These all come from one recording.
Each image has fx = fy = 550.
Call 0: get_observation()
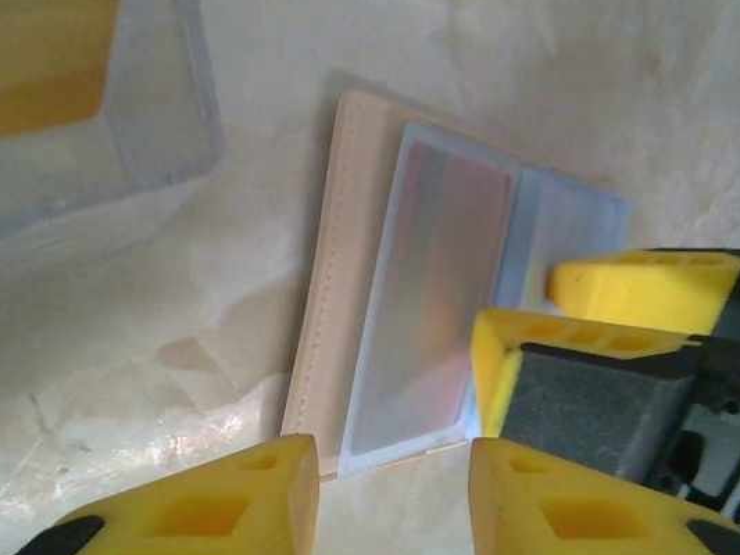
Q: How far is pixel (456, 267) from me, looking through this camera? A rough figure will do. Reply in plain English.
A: Looking through the camera, pixel (456, 267) is about 166 millimeters away.
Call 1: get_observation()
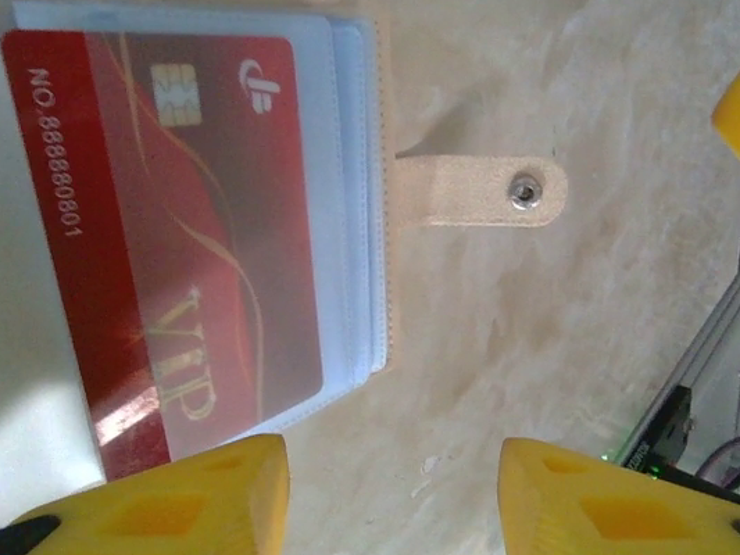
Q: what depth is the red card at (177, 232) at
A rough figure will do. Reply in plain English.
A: The camera's distance to the red card at (177, 232) comes out to 108 millimeters.
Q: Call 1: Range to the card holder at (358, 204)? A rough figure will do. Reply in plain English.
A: The card holder at (358, 204) is at a depth of 140 millimeters.
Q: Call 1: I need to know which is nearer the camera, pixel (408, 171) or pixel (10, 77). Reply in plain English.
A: Of pixel (408, 171) and pixel (10, 77), the lower depth value goes to pixel (10, 77).
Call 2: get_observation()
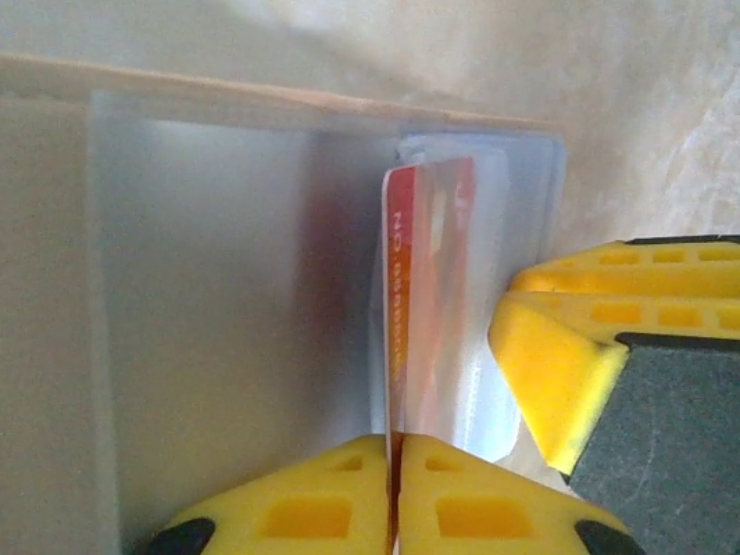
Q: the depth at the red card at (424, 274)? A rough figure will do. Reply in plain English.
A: The distance between the lens and the red card at (424, 274) is 118 millimeters.
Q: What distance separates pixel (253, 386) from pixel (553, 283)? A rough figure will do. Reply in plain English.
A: The 3D distance between pixel (253, 386) and pixel (553, 283) comes to 86 millimeters.
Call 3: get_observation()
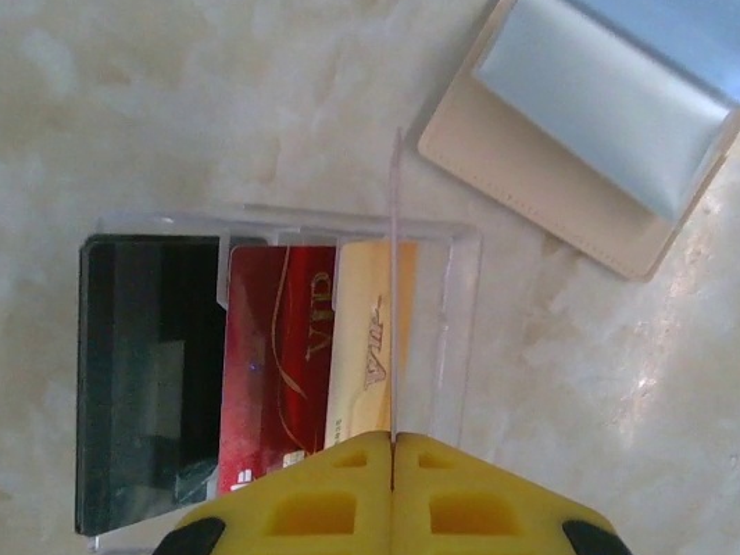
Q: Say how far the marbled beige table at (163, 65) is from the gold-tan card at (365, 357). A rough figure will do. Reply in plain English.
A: Between the marbled beige table at (163, 65) and the gold-tan card at (365, 357), the distance is 132 millimeters.
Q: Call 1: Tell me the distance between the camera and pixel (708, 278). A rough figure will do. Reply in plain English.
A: Along the camera's viewing axis, pixel (708, 278) is 428 millimeters out.
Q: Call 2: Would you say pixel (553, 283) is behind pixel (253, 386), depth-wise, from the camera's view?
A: Yes
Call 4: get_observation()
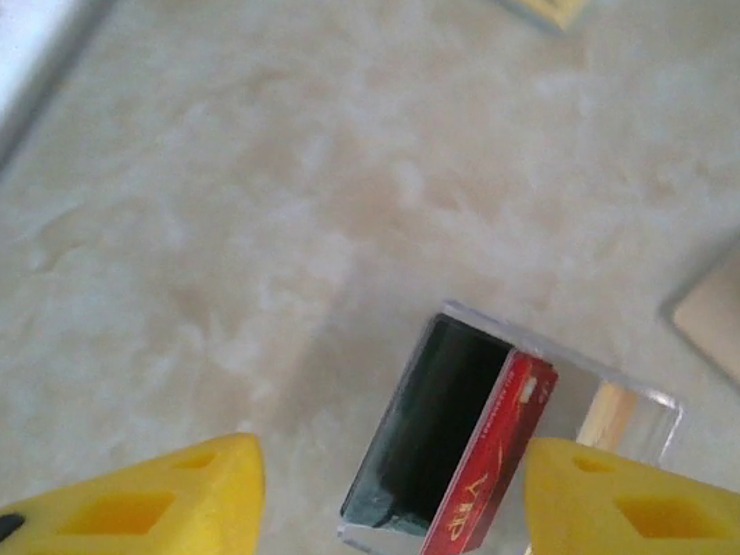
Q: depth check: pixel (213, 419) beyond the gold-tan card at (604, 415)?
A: Yes
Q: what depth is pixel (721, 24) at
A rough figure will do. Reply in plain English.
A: The camera sees pixel (721, 24) at a depth of 255 millimeters.
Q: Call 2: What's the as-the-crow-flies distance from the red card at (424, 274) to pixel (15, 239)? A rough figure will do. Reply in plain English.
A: The distance of the red card at (424, 274) from pixel (15, 239) is about 75 millimeters.
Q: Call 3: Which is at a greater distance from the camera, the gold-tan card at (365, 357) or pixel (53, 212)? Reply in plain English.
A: Of the gold-tan card at (365, 357) and pixel (53, 212), the one sitting further away is pixel (53, 212).
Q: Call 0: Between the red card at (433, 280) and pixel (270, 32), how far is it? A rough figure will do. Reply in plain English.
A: The actual distance between pixel (270, 32) and the red card at (433, 280) is close to 80 millimeters.
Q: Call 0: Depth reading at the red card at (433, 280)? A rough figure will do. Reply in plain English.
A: The camera's distance to the red card at (433, 280) comes out to 161 millimeters.
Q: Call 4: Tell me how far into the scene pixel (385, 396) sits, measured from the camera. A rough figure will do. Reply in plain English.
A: Relative to the camera, pixel (385, 396) sits at a depth of 277 millimeters.
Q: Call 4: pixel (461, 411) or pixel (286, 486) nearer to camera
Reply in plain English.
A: Of pixel (286, 486) and pixel (461, 411), the one nearer the lens is pixel (461, 411).
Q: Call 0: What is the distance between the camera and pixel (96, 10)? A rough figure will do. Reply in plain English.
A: The range from the camera to pixel (96, 10) is 99 millimeters.
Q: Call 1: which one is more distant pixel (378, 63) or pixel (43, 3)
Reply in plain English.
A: Checking pixel (378, 63) against pixel (43, 3), the farther from the camera turns out to be pixel (378, 63).
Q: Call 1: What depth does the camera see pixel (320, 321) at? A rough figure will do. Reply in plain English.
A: Relative to the camera, pixel (320, 321) sits at a depth of 140 millimeters.
